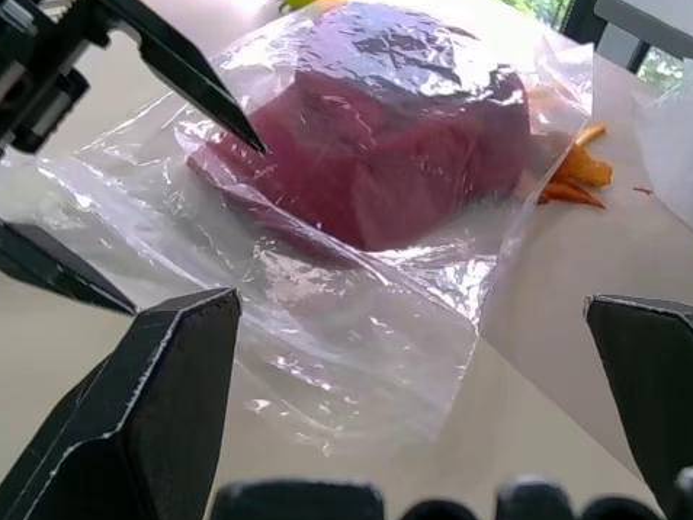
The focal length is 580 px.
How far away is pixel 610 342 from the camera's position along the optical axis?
9.1 cm

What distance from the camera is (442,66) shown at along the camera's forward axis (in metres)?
0.36

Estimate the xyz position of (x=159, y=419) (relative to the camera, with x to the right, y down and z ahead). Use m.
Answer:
(-0.021, 0.018, 0.065)

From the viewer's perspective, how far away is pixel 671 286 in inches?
13.55

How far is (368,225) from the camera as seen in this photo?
0.30 meters

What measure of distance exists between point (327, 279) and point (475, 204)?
122 mm

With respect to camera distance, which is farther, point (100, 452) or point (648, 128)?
point (648, 128)

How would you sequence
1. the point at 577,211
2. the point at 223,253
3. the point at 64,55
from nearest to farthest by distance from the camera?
the point at 64,55, the point at 223,253, the point at 577,211

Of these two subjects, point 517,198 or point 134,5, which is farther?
point 517,198

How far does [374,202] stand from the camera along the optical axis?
304 mm

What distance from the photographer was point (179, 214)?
299mm

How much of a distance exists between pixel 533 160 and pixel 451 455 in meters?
0.22

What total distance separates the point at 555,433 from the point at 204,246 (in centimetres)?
18.5

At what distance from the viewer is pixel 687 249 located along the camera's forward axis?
378 millimetres

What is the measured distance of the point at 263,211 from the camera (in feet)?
0.98

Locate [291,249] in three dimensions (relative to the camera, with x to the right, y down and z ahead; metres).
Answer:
(-0.027, -0.005, 0.288)

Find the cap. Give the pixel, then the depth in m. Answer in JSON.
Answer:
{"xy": [382, 137], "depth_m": 0.302}
